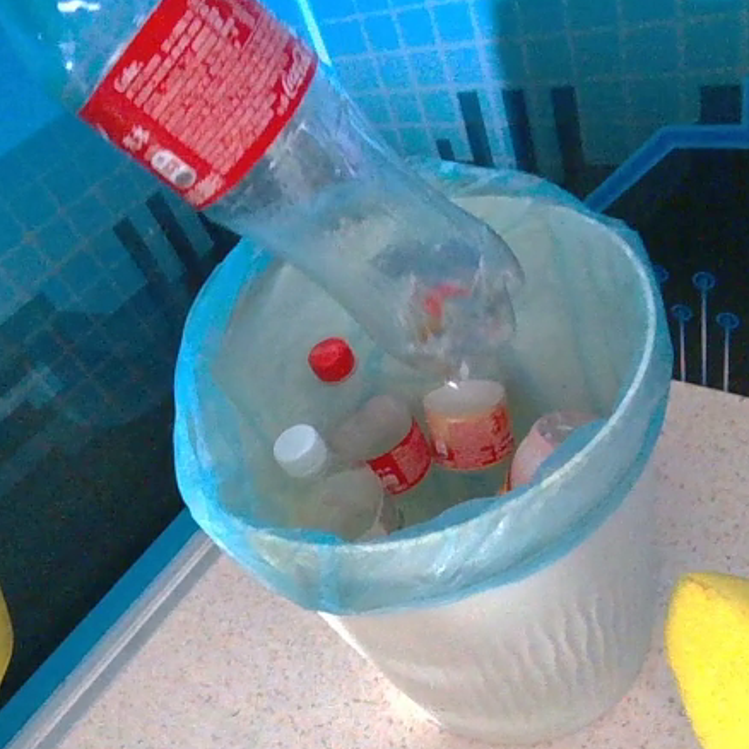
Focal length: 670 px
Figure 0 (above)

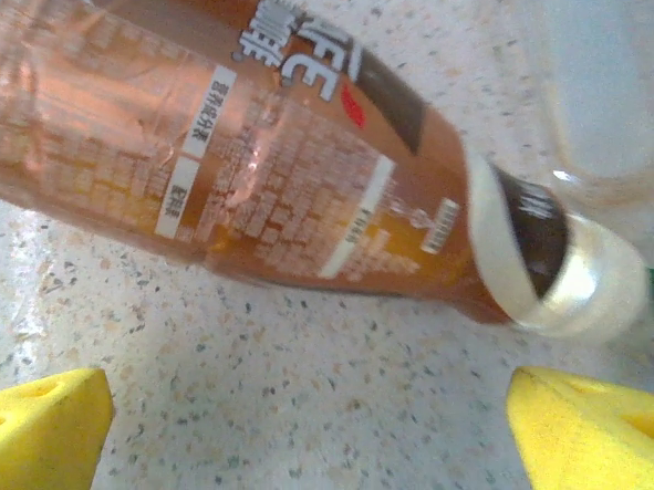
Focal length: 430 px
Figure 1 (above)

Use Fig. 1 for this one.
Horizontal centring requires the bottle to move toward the right.
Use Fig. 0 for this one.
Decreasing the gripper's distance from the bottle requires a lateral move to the left.
